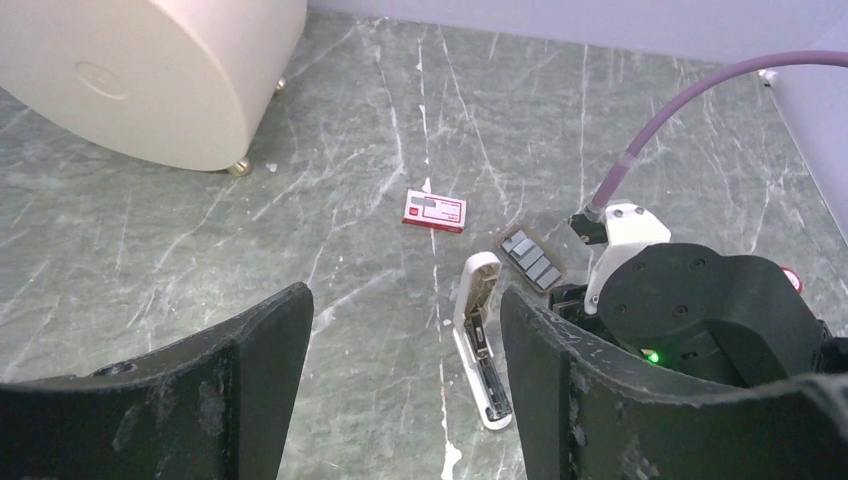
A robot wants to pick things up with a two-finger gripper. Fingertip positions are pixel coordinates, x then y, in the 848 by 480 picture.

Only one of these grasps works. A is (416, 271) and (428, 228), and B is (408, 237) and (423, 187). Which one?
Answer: B

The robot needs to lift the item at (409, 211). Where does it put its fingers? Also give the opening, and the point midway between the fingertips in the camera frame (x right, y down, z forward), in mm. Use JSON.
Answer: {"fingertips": [[422, 242], [437, 187]], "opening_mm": 77, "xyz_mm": [9, -33, 494]}

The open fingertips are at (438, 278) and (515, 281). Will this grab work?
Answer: Yes

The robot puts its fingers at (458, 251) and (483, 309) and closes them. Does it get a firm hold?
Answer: Yes

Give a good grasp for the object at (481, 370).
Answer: [[448, 288], [510, 282]]

